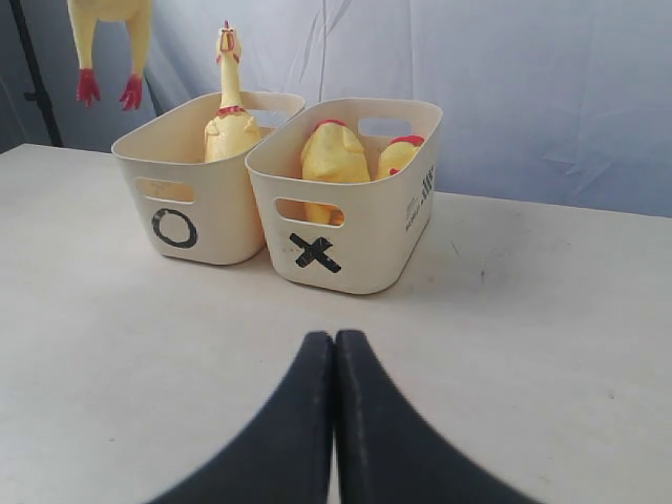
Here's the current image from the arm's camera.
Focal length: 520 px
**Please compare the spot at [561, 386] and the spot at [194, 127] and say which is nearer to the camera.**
the spot at [561, 386]

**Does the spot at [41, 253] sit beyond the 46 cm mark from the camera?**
yep

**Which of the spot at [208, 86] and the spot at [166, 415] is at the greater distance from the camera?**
the spot at [208, 86]

